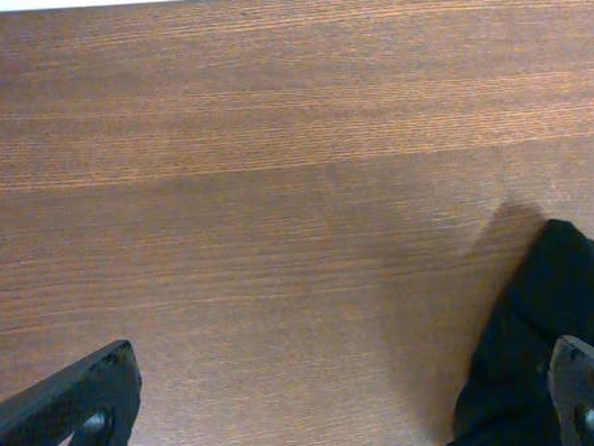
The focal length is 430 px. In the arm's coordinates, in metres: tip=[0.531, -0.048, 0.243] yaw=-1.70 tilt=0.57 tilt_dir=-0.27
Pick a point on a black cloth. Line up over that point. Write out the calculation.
Black cloth: at (580, 293)
Where the gripper would land: (319, 285)
Gap right in the image ≈ 0.190 m
Gap up in the image ≈ -0.003 m
Image right, in the arm's axes = (cos(yaw), sin(yaw)) = (cos(-1.70), sin(-1.70)) = (-0.129, -0.992)
Image up, in the arm's axes = (-sin(yaw), cos(yaw)) = (0.992, -0.129)
Move = gap right × image right + gap up × image up = 0.190 × (-0.129, -0.992) + (-0.003) × (0.992, -0.129) = (-0.027, -0.188) m
New position = tip + move = (0.531, -0.048) + (-0.027, -0.188) = (0.504, -0.236) m
Length of the move = √((-0.027)² + (-0.188)²) = 0.190 m
Lined up already (within 0.02 m)? 0.190 ≥ 0.02, so no
